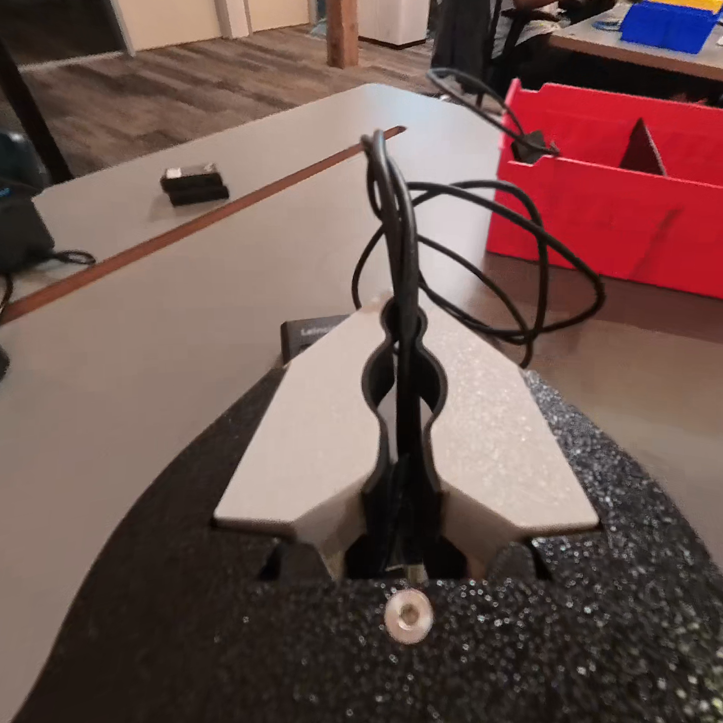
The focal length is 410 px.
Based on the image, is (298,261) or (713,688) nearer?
(713,688)

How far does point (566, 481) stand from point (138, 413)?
0.862 feet

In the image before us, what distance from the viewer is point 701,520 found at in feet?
0.707

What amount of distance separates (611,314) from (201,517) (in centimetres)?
35.4

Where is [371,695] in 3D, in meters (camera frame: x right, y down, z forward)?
(0.002, 0.035, 0.046)

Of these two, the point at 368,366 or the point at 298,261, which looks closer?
the point at 368,366

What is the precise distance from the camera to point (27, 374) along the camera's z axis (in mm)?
289

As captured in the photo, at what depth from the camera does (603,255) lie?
1.106ft

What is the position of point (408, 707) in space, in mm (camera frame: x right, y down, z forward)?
(5, 36, 45)

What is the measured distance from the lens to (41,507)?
0.233 m

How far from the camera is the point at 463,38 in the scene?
168.1 centimetres

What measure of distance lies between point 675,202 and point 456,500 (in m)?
0.340

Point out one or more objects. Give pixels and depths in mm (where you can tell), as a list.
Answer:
- small black box (194, 182): 419 mm
- grey table (182, 347): 302 mm
- red divided bin (654, 216): 293 mm
- black plug (530, 148)
- black USB cable (404, 248)
- black hub (305, 334)

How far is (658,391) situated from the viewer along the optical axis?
0.272 meters

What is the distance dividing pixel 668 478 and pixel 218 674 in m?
0.274

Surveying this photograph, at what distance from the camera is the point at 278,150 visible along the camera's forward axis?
0.520 m

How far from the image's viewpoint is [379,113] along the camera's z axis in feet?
2.045
